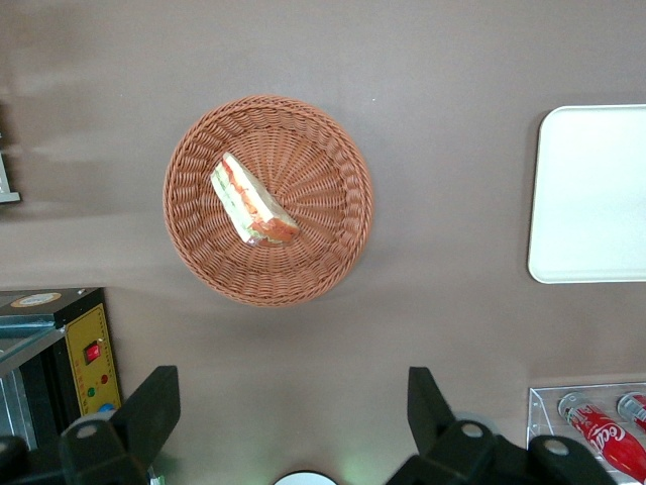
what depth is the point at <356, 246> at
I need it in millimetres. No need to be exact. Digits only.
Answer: 559
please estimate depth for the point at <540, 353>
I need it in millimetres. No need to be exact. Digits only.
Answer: 647
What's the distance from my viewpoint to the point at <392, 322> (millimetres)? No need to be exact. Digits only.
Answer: 638
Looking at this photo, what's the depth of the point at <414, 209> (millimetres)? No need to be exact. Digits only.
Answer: 598
